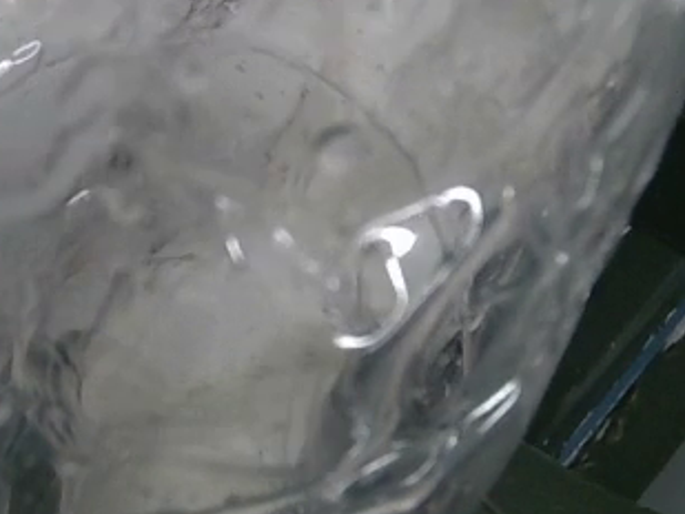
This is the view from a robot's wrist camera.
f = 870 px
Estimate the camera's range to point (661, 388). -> Approximately 332 mm.
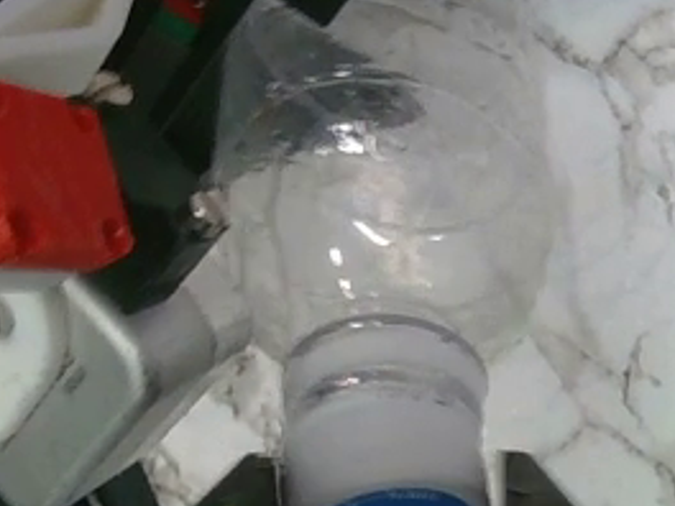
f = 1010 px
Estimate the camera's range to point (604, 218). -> Approximately 323 mm.
